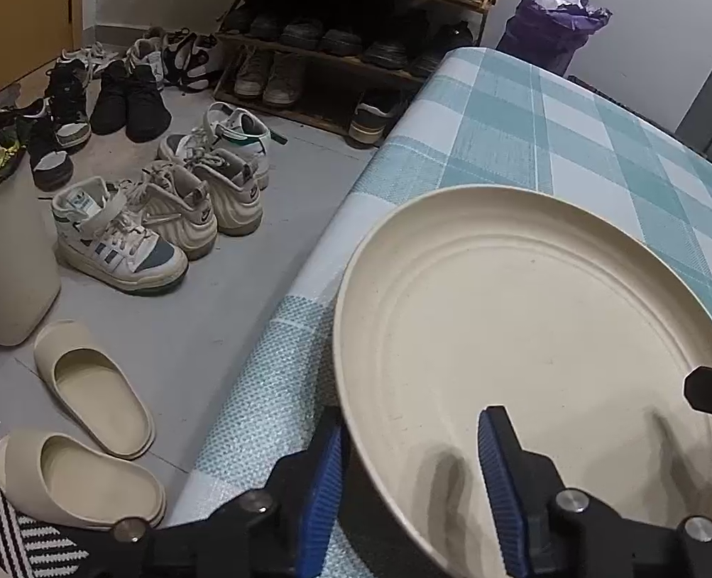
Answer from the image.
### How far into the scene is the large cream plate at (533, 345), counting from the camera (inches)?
The z-distance from the camera to the large cream plate at (533, 345) is 6.5 in.

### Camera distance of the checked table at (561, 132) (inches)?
The camera sees the checked table at (561, 132) at a depth of 13.3 in.

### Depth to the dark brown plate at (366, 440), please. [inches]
No dark brown plate in view, so I can't say.

